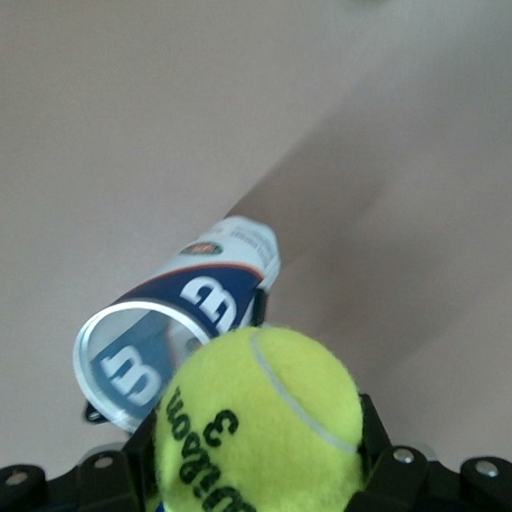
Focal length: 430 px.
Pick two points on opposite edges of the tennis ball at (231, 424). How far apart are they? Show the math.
Physical size ≈ 5.8 cm
Opposite edges: (157, 424), (361, 424)
Apparent size = 361 − 157 = 204 px
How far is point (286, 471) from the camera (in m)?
0.108
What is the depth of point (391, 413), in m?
0.451
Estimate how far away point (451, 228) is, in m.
0.382
